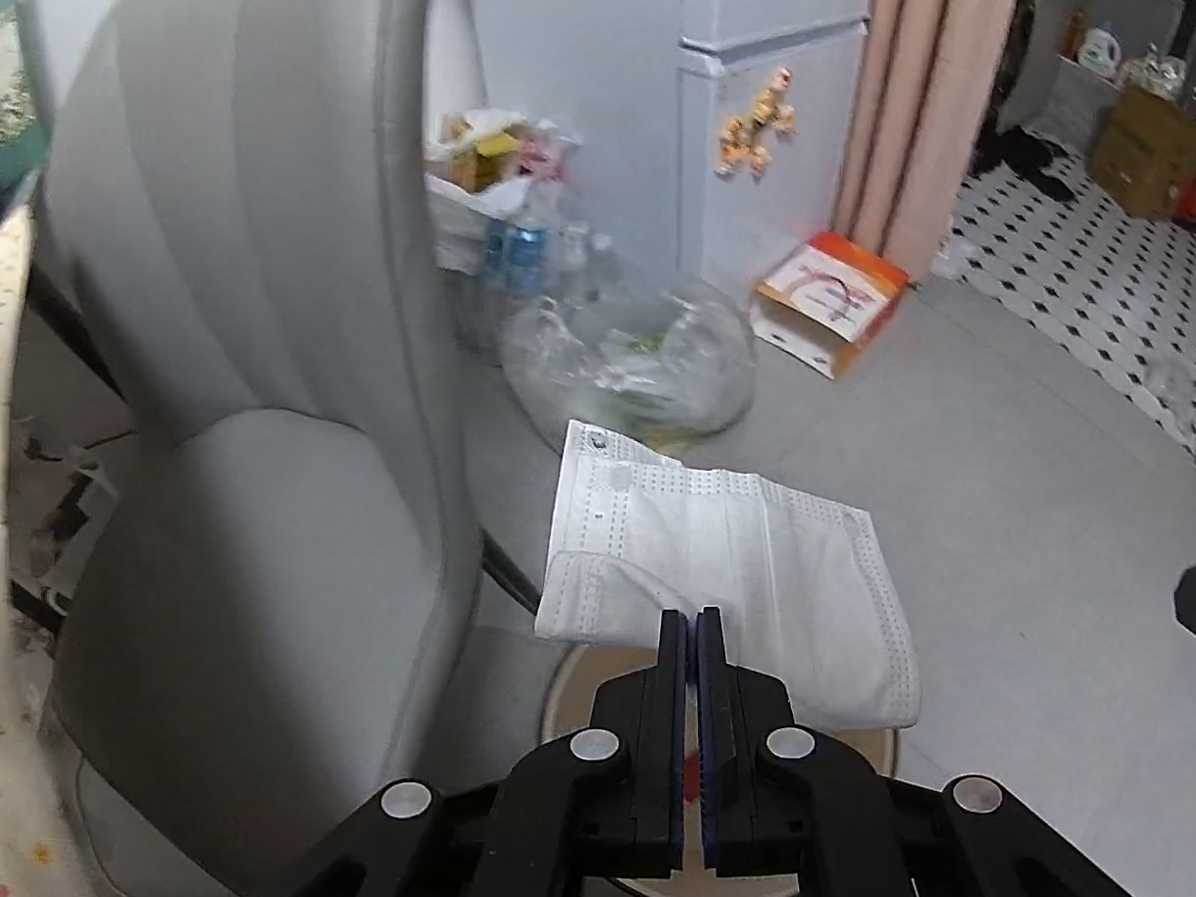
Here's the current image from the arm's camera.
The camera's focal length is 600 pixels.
Q: Tell me how far it is between the tissue box at pixel (828, 300) and the white face mask at pixel (648, 534). I need it in m. Answer in JSON.
A: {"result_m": 1.005}
Q: What's the minimum gripper opening that fits around the tissue box at pixel (828, 300) (m)? Answer in JSON.
A: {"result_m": 0.225}
Q: How far from the camera would you say the tissue box at pixel (828, 300) is (m)? Answer in JSON.
A: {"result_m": 1.063}
